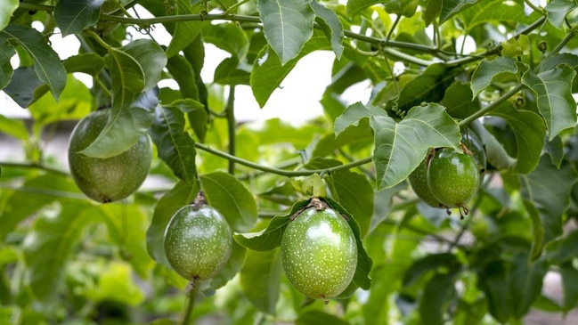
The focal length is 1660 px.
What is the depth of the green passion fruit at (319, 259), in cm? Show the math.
Edges: (314, 207), (314, 299)
True span ~ 6.7 cm
Apparent span = 299 - 207 = 92 px
Depth = focal length * true span / apparent span = 1660 * 6.7 / 92 = 120.9 cm
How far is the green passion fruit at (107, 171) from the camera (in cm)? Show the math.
Edges: (107, 107), (107, 203)
True span ~ 7.7 cm
Apparent span = 203 - 107 = 96 px
Depth = focal length * true span / apparent span = 1660 * 7.7 / 96 = 133.1 cm
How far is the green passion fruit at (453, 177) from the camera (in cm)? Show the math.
Edges: (453, 149), (453, 207)
True span ~ 4.4 cm
Apparent span = 207 - 149 = 58 px
Depth = focal length * true span / apparent span = 1660 * 4.4 / 58 = 125.9 cm
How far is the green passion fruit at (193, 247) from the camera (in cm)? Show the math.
Edges: (194, 204), (194, 280)
True span ~ 6.0 cm
Apparent span = 280 - 204 = 76 px
Depth = focal length * true span / apparent span = 1660 * 6.0 / 76 = 131.1 cm
